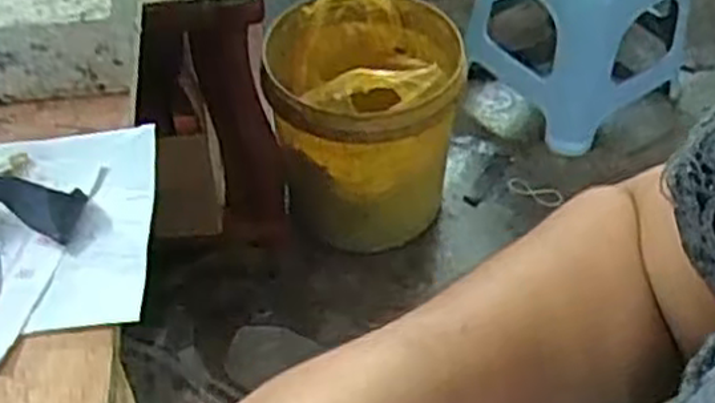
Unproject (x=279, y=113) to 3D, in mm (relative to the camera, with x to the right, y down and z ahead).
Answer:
(-98, -111, 1167)

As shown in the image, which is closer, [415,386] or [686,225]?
[415,386]

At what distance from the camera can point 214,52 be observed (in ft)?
3.533

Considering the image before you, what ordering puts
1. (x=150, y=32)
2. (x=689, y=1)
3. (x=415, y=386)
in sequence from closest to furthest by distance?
(x=415, y=386), (x=150, y=32), (x=689, y=1)

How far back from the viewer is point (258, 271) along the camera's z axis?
4.220 ft

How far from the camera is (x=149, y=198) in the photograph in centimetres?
47.0

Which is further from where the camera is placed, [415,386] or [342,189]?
[342,189]

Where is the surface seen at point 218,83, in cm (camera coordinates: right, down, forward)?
(-17.1, -14.6, 114.1)

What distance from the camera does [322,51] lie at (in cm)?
129.5

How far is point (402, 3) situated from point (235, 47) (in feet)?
1.118

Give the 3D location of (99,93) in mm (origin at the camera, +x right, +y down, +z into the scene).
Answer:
(-146, -61, 526)

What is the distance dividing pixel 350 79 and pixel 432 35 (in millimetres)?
191

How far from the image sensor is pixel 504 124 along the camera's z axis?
1.570 meters

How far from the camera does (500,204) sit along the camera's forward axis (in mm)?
1415

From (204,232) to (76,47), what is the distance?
2.481 feet

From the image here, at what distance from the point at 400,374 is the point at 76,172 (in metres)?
0.277

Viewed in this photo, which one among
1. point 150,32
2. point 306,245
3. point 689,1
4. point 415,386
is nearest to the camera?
point 415,386

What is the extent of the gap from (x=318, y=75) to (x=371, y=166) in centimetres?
17.2

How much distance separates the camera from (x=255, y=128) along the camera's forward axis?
4.148 ft

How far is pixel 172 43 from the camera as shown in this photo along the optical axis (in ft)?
3.353

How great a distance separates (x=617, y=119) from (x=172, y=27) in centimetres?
80.8

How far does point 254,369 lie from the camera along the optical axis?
123.4cm

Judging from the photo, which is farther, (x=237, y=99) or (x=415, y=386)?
(x=237, y=99)
